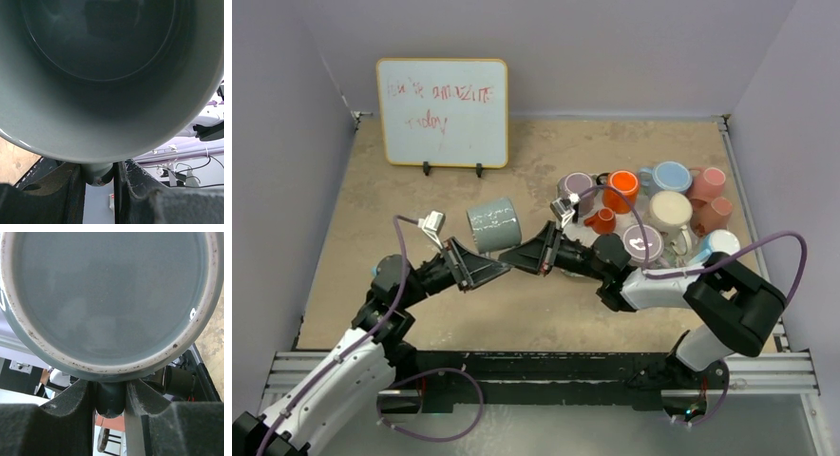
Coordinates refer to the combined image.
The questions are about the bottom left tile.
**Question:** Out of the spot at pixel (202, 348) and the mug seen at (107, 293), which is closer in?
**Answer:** mug seen at (107, 293)

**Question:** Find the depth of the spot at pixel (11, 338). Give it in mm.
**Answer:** 772

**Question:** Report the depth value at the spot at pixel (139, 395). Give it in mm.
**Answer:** 87

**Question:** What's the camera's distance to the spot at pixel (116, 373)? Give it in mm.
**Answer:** 95

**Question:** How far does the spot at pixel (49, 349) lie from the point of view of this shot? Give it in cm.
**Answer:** 9.2

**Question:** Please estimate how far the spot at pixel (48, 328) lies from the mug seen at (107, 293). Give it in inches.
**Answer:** 1.3

